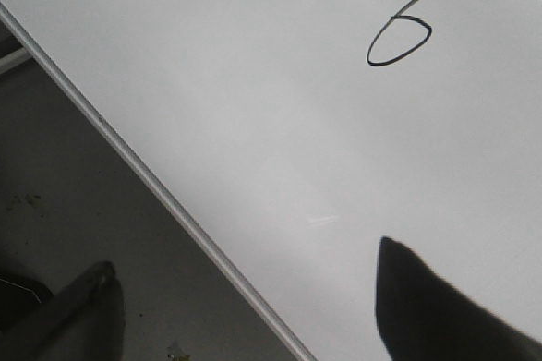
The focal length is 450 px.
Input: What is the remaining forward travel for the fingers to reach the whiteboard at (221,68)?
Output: approx. 30.0 centimetres
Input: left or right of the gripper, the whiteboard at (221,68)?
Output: left
